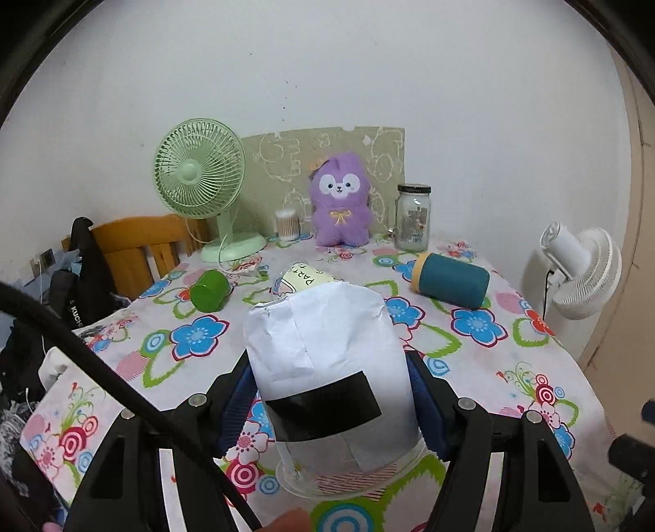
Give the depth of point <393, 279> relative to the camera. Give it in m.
Looks like 0.412 metres.
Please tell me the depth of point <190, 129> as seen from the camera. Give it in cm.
About 37.4 centimetres from the camera.
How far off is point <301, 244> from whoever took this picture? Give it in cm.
Around 60.6 centimetres.
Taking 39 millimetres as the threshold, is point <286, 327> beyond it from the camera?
Yep.
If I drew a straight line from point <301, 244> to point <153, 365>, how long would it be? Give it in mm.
439 millimetres
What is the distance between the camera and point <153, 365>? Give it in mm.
Approximately 245 millimetres.
